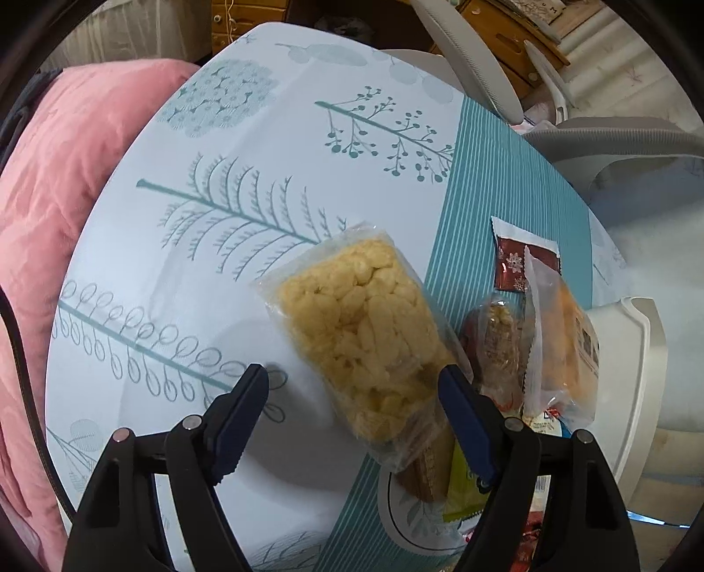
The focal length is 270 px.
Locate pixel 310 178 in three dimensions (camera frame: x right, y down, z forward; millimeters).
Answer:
(-23, -69, 144)

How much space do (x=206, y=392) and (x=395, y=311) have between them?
0.327 ft

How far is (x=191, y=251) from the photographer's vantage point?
0.121 meters

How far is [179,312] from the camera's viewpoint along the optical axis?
0.117 meters

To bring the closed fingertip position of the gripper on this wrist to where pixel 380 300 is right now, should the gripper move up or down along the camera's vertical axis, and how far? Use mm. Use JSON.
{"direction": "up", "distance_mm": 34}

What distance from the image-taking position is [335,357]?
0.108 meters

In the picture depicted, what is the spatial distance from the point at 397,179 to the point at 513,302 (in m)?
0.122

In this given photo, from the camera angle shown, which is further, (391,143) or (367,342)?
(391,143)

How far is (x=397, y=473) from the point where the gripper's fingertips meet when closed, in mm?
76

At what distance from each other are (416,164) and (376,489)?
0.210 metres

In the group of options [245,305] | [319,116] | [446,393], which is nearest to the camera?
[446,393]

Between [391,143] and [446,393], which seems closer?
[446,393]

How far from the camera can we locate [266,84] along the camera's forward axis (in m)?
0.143

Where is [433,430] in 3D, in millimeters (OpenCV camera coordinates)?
(41, 65, 118)

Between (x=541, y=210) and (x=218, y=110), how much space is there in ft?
0.935

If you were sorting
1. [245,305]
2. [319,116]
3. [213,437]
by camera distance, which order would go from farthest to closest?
1. [319,116]
2. [245,305]
3. [213,437]

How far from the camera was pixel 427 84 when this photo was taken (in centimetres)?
18.6

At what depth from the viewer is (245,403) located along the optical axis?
0.088 metres

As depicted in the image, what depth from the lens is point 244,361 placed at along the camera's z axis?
123mm

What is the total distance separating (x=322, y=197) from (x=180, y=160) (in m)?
0.092

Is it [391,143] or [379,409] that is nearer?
[379,409]

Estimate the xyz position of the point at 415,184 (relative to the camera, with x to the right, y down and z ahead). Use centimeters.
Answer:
(4.2, -7.5, 16.3)

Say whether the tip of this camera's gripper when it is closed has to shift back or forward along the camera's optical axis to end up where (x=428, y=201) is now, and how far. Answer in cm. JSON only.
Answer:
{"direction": "forward", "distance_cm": 3.3}

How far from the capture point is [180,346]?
0.115 m

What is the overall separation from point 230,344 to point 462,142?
8.77 inches

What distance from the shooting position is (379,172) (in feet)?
0.513

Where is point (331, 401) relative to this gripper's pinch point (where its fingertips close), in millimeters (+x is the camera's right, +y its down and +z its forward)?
(-10, 18, 2)
